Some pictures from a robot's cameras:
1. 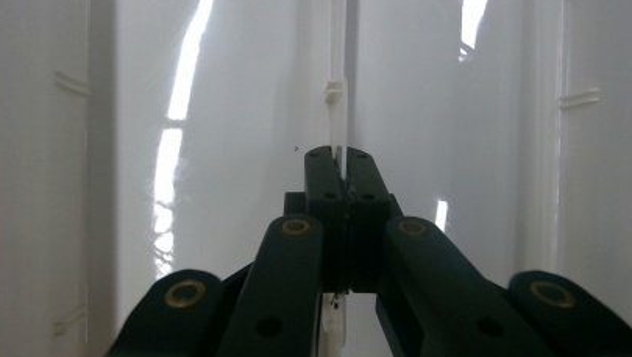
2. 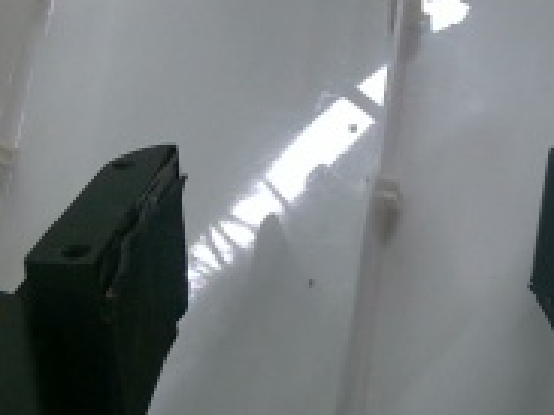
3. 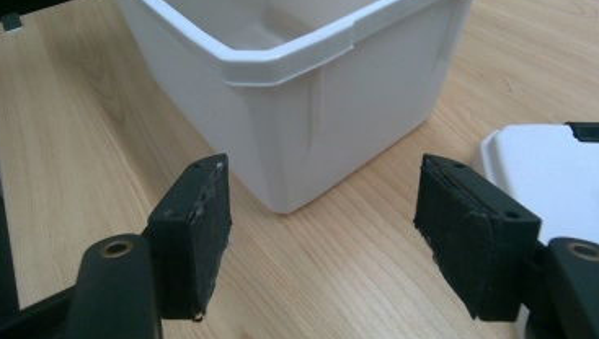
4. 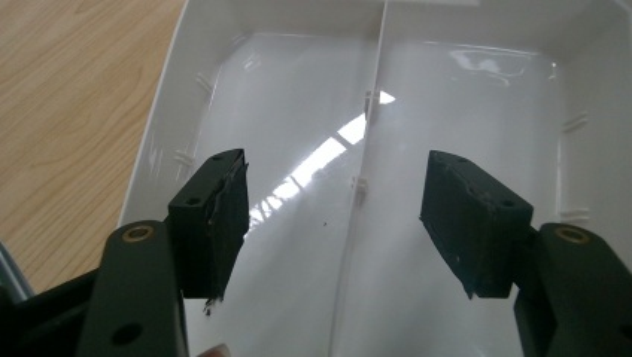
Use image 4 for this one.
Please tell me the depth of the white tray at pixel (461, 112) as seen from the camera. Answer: The camera is 14.9 cm from the white tray at pixel (461, 112).
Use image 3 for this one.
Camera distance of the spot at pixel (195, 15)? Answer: Looks like 33.7 cm.
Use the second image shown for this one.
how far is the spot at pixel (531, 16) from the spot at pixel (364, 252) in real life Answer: About 6.1 cm.
